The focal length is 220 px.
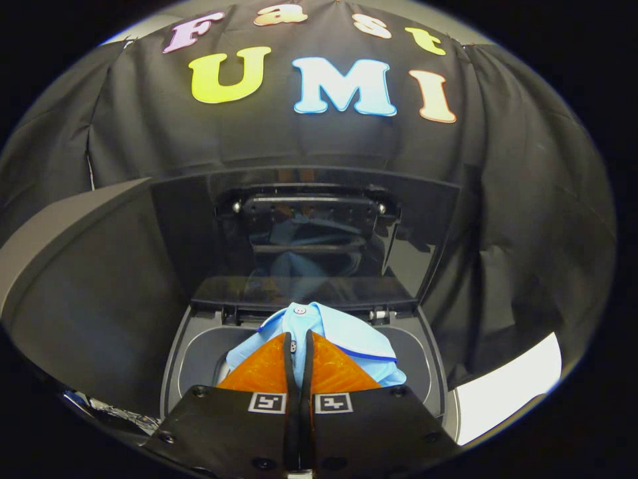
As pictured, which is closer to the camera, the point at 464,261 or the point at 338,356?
the point at 338,356

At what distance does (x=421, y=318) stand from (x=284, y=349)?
0.791 feet

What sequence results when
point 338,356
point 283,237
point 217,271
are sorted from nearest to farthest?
point 338,356
point 283,237
point 217,271

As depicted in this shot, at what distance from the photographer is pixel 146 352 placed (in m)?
0.171

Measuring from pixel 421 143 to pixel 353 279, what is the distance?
2.299ft

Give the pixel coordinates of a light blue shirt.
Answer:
[347,332]

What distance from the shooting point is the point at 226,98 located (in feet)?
1.847

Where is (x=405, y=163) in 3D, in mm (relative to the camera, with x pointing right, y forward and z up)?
(318, 711, 317)

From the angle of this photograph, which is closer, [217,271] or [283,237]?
[283,237]

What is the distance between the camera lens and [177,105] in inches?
20.54

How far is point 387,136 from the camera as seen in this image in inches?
25.96

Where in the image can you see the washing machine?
(184, 359)

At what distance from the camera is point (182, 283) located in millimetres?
257

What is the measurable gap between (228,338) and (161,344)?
105 mm

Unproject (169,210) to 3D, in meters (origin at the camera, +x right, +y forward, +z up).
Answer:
(-0.165, 0.200, 0.039)

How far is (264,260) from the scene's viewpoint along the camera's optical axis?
245 millimetres

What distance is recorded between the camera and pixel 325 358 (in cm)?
10.0

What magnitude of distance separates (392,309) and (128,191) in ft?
1.292

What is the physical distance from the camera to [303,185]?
20.0cm
